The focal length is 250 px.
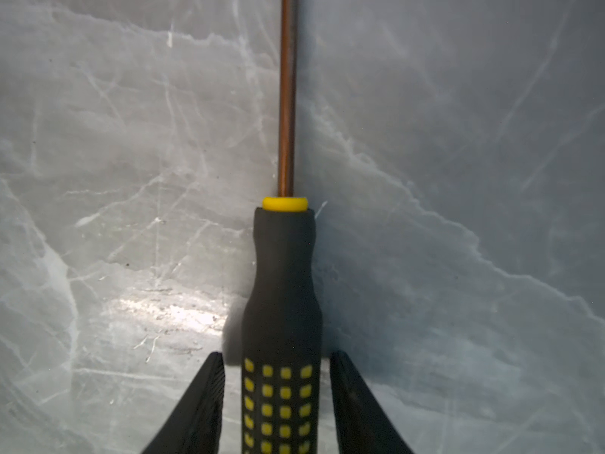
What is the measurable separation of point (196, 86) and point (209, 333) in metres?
0.084

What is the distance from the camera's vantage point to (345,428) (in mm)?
86

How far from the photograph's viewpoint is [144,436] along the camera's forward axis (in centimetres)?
11.1

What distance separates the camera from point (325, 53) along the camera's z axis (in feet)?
0.253

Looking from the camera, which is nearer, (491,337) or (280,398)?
(280,398)

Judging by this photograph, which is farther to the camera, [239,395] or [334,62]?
[239,395]

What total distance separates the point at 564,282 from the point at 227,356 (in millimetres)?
120

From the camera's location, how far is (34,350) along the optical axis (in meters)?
0.103

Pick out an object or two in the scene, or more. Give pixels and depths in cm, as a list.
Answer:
- screwdriver (281, 283): 7.3 cm

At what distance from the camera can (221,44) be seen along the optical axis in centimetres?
7.7

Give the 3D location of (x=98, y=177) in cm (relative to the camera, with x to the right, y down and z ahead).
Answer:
(-7.5, -1.7, 8.7)

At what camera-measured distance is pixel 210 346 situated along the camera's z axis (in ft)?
0.329

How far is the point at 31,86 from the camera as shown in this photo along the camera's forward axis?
3.17 inches

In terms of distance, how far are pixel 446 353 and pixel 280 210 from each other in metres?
0.079

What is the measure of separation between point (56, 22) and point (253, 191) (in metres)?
0.083

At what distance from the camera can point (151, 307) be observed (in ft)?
0.319

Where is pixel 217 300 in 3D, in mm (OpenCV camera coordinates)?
(-33, 26, 96)
